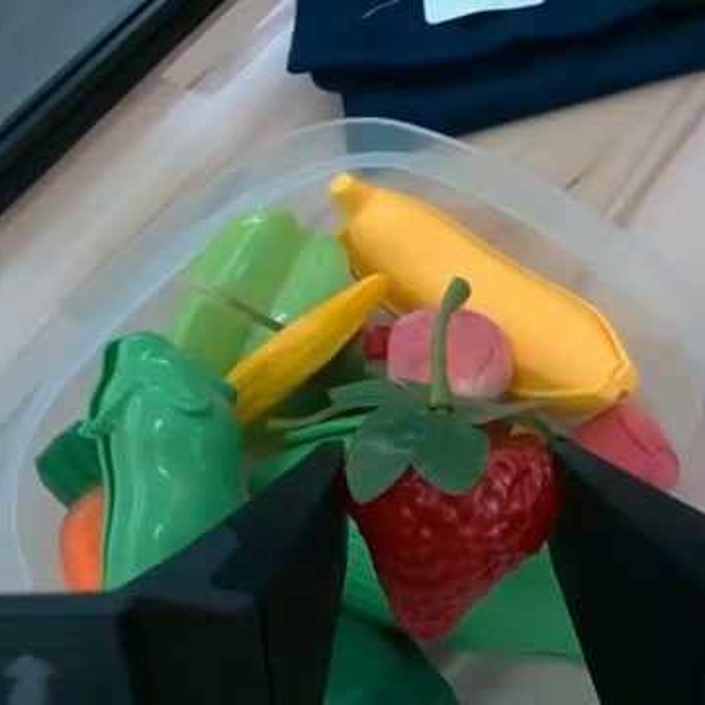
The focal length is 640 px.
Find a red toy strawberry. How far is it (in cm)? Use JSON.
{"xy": [449, 478], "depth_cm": 8.9}
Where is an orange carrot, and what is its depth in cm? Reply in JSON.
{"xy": [85, 519], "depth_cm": 15.5}
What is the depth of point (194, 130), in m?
0.287
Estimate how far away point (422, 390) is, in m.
0.104
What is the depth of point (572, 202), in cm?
21.6
